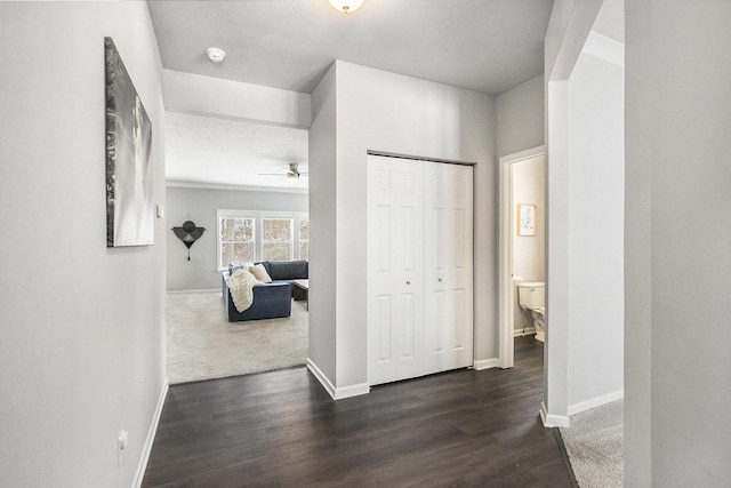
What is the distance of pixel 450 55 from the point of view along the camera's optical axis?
2865 millimetres

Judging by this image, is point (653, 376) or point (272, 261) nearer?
point (653, 376)

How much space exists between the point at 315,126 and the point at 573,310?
2.71 meters

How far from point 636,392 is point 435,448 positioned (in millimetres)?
1468

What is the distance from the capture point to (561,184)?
241 centimetres

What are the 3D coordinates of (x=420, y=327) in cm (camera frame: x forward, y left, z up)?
(338, -53, -80)

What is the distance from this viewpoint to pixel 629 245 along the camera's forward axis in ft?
3.63

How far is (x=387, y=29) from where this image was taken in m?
2.50

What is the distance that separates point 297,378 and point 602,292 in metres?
2.68

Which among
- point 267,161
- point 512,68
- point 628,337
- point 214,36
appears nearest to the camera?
point 628,337

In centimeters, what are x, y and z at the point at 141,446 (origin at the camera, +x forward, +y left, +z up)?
(194, 124, -111)

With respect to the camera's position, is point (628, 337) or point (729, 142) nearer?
point (729, 142)

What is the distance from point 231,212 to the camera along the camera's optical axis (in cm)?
905

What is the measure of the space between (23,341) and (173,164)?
21.9 ft

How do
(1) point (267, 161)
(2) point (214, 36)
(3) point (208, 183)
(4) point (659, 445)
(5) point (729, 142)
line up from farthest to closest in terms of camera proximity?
(3) point (208, 183)
(1) point (267, 161)
(2) point (214, 36)
(4) point (659, 445)
(5) point (729, 142)

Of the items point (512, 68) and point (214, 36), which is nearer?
point (214, 36)

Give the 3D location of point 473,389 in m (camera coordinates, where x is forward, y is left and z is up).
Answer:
(3.08, -0.95, -1.27)

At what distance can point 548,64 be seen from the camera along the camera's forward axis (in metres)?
2.37

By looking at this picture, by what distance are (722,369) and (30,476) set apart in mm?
1470

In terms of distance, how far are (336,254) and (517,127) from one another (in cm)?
213

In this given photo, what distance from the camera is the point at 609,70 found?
8.69 ft

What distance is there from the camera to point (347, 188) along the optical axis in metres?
2.95

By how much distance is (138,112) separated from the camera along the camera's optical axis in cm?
184
